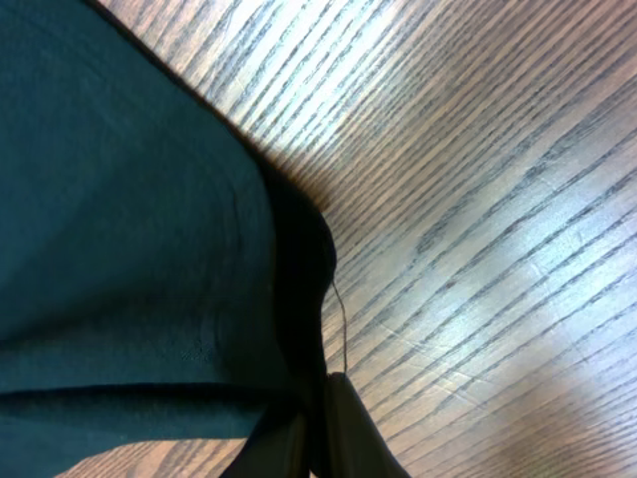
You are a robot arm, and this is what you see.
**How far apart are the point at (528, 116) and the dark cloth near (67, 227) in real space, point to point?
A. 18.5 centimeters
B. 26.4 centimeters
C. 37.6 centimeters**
A

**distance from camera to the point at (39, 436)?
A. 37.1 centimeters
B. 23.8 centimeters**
B

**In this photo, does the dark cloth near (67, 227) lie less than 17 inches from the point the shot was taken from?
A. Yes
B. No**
A

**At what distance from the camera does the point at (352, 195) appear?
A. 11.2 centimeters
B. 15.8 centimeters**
B

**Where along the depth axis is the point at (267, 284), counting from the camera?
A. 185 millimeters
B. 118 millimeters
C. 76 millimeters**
A

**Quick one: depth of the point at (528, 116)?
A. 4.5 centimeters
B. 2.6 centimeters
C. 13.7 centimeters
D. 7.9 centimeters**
C

